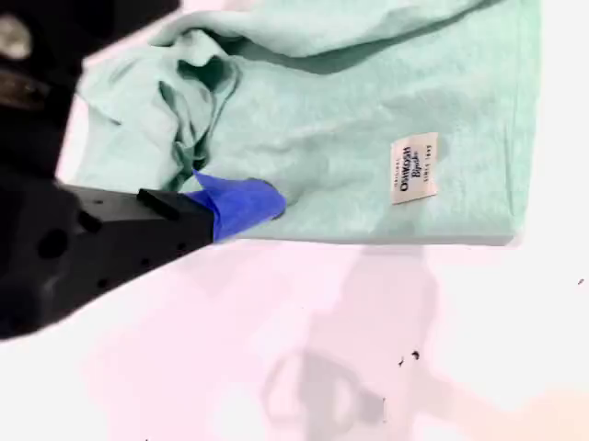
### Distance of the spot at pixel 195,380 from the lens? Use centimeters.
22.8 cm from the camera.

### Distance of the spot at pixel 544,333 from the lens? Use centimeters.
13.2 cm from the camera.

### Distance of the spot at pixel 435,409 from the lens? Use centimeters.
15.2 cm from the camera.

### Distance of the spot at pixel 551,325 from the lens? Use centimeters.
13.1 cm from the camera.

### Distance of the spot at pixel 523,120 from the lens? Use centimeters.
12.5 cm from the camera.

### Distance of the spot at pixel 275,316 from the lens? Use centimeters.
19.5 cm from the camera.

